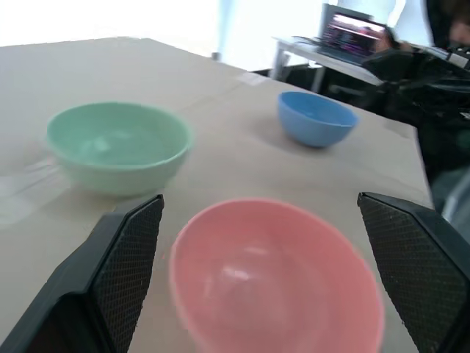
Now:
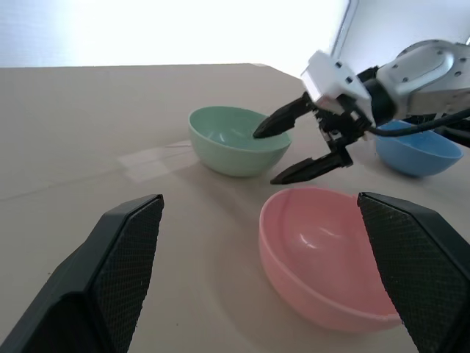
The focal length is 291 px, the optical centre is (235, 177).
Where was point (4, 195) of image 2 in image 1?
out of view
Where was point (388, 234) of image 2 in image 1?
on the gripper
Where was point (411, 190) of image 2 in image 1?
[321, 164]
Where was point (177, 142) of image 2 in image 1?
[41, 160]
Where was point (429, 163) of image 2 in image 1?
[332, 133]
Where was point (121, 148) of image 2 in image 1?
out of view
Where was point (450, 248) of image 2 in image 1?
on the gripper
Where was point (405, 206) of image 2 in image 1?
on the gripper
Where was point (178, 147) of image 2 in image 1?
[45, 168]
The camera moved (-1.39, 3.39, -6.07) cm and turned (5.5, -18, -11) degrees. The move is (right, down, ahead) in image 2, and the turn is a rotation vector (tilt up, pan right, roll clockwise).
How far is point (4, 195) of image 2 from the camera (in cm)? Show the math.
Match in image 1: out of view, so can't triangulate
Depth by eye ≈ 26.7 cm
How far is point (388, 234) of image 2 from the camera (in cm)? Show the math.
Match in image 1: it moves with the camera, so can't triangulate
Depth by eye ≈ 8.4 cm
